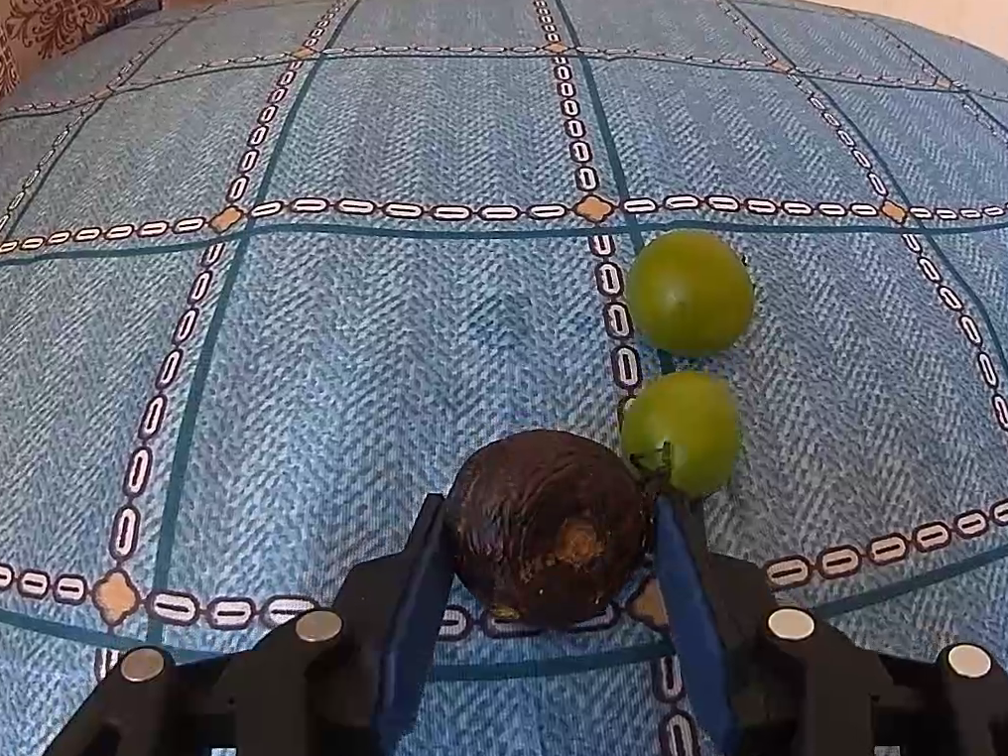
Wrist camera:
the green fruit located at (690, 292) width across - 3.4 cm.
the blue checked cloth located at (221, 296) to the green fruit located at (690, 292) dist - 13.5 cm.
the green fruit located at (690, 292) depth - 15.0 cm.
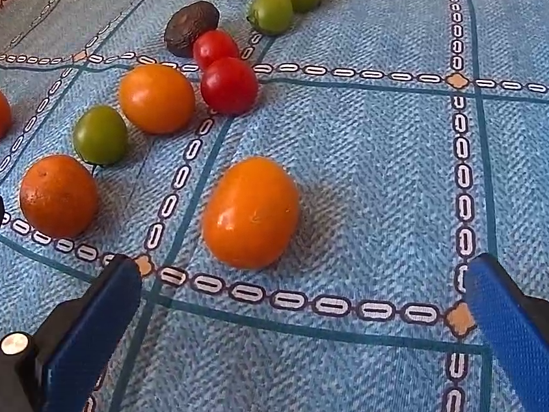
the smooth orange fruit located at (252, 211) width across - 3.1 cm.
the dark avocado located at (198, 17) to the smooth orange fruit located at (252, 211) dist - 14.9 cm.
the dark avocado depth - 23.1 cm.
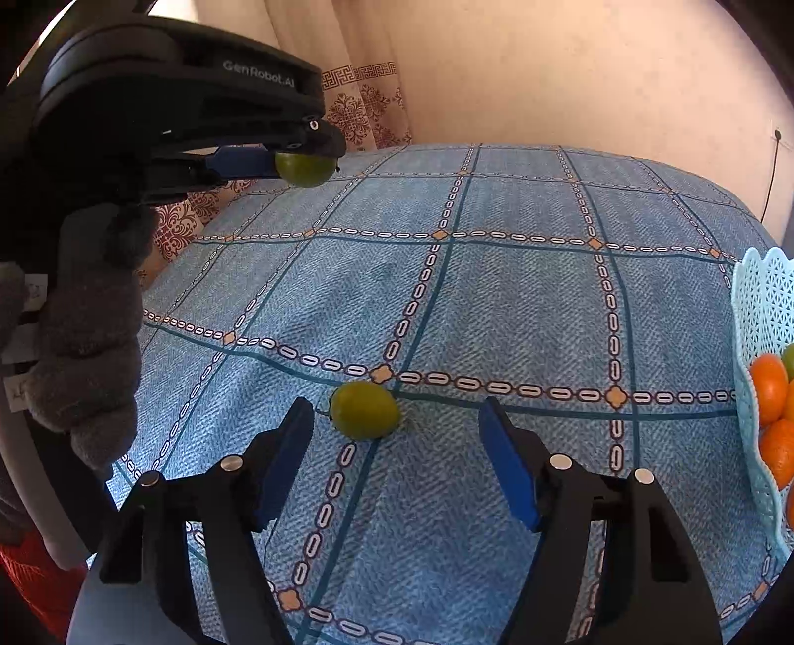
the green fruit located at (365, 411) depth - 12.9 cm.
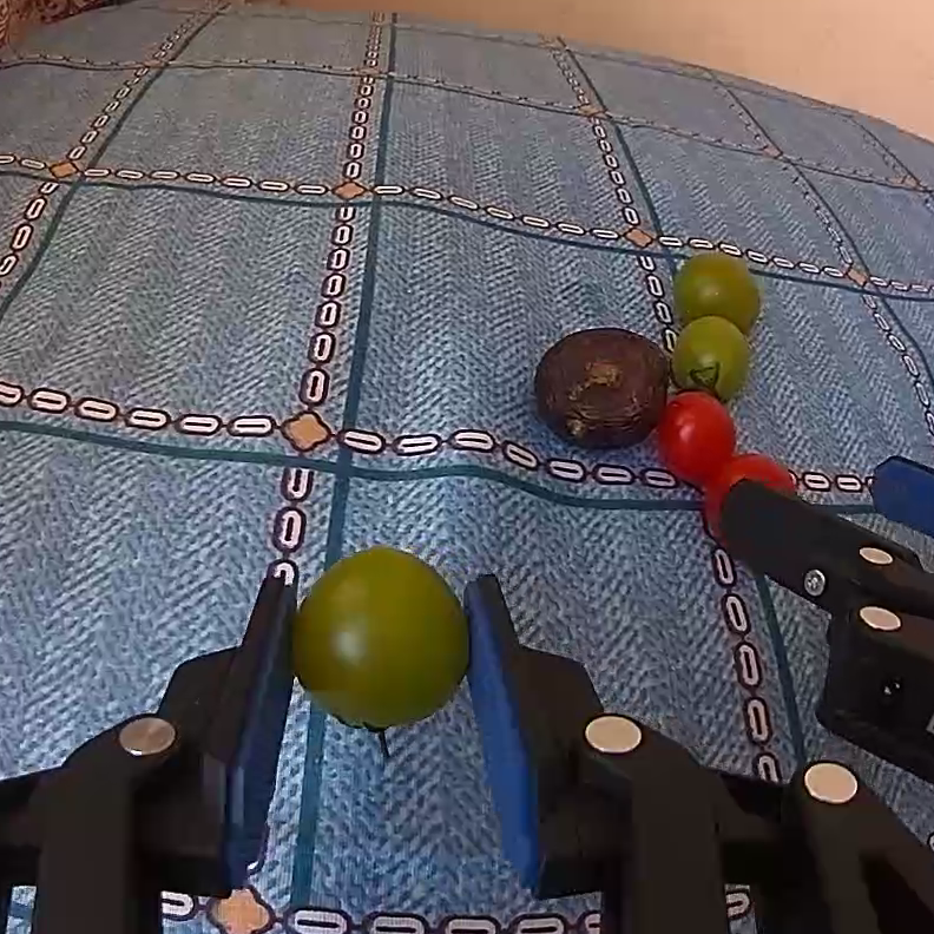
the dark fruit located at (599, 382) depth - 20.8 cm.
